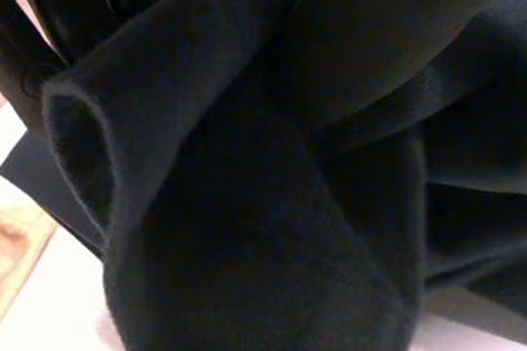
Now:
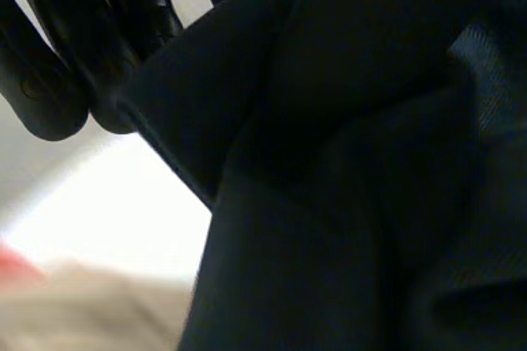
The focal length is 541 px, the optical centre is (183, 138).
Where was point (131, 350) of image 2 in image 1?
out of view
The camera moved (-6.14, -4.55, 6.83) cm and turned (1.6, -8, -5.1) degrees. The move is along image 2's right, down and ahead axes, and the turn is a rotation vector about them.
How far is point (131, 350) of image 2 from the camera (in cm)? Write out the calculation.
In image 1: out of view, so can't triangulate
Estimated depth ~ 30.7 cm
